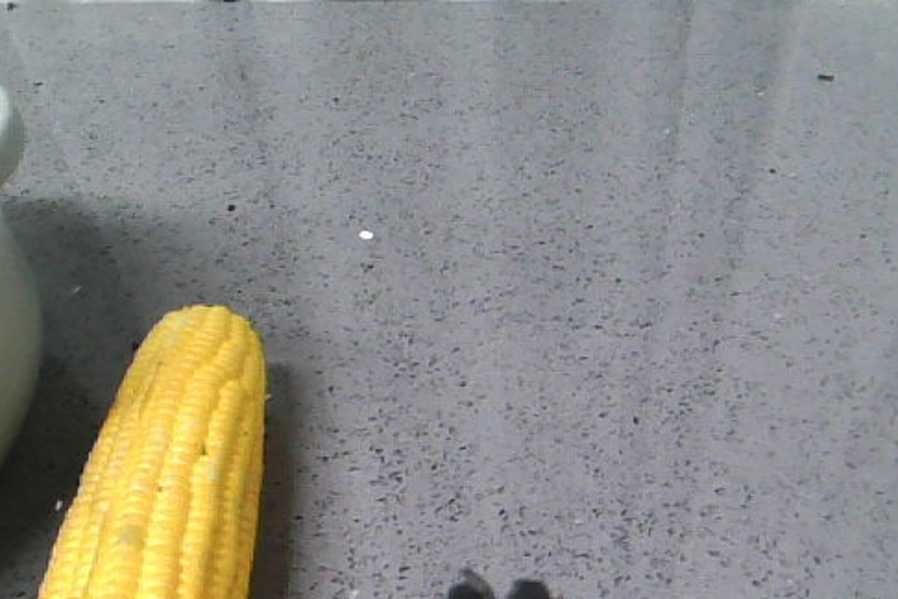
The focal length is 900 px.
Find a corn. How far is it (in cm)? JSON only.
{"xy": [148, 550], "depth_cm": 22.6}
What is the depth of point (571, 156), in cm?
44.5
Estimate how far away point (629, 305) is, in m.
0.362
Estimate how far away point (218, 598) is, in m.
0.230
